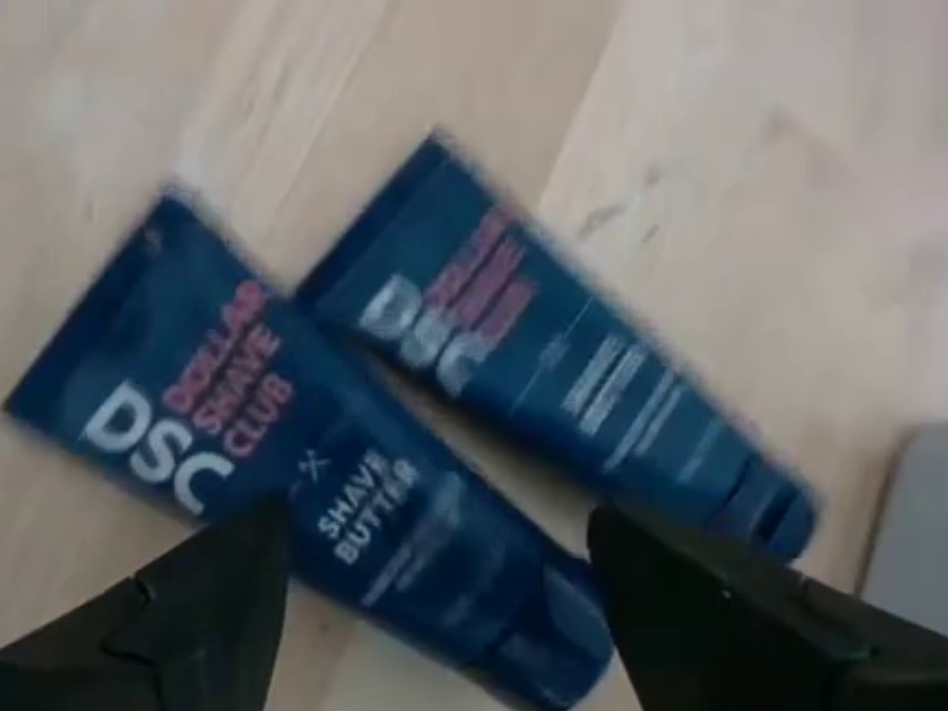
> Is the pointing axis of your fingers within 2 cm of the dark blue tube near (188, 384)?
No.
